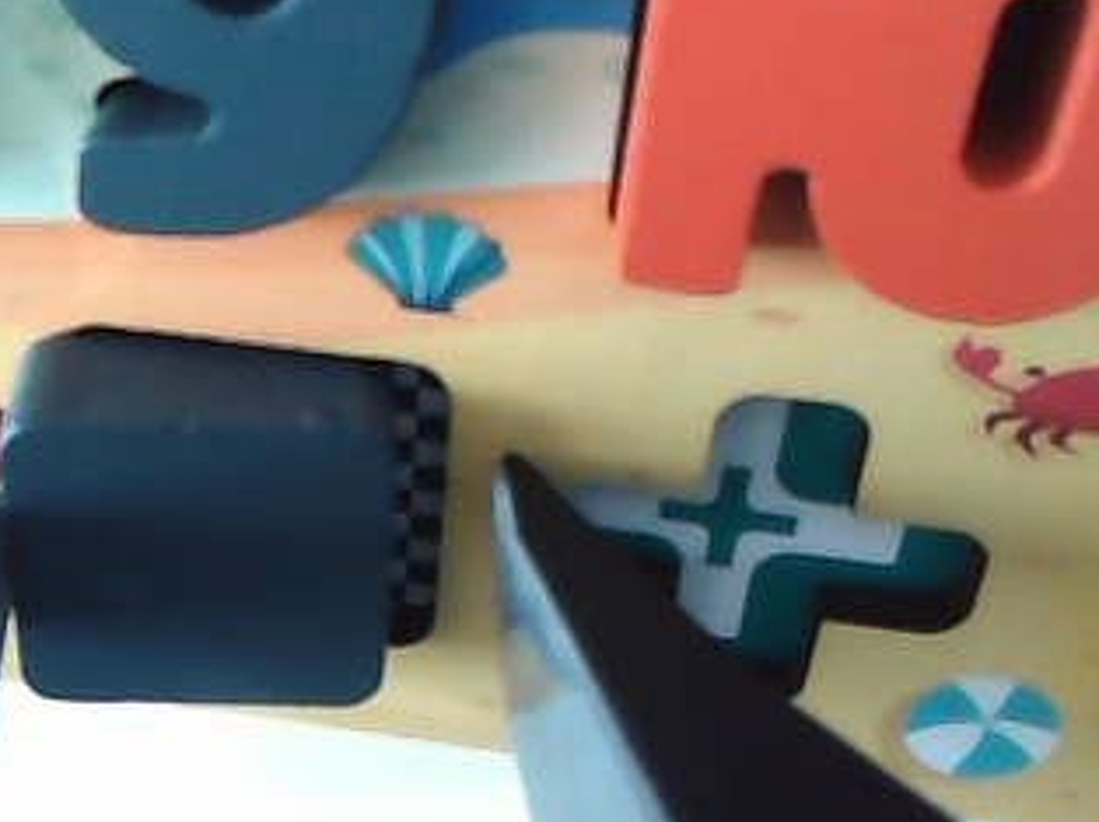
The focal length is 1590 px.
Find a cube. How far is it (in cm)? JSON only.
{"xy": [211, 519], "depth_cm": 12.2}
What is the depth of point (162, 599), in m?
0.12
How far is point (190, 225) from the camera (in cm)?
11.9
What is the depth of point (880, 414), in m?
0.13
